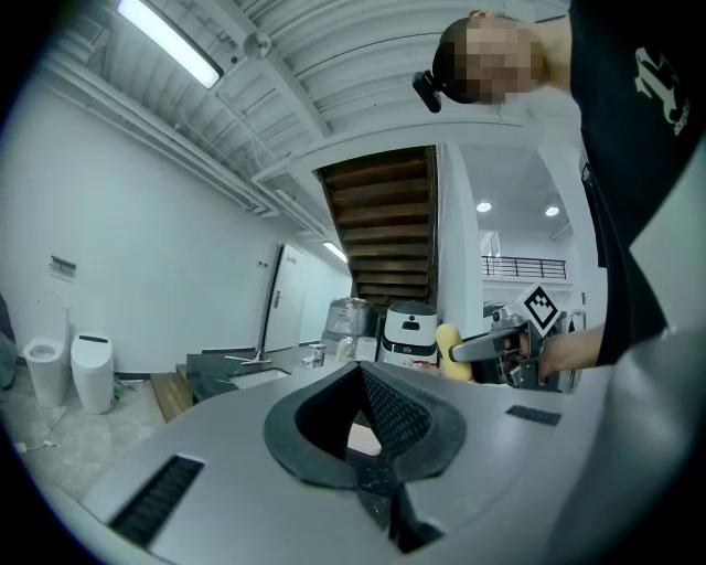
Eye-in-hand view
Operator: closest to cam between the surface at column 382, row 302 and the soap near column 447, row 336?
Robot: I'd say the soap near column 447, row 336.
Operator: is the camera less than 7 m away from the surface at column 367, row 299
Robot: Yes
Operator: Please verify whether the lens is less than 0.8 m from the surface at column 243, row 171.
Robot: No
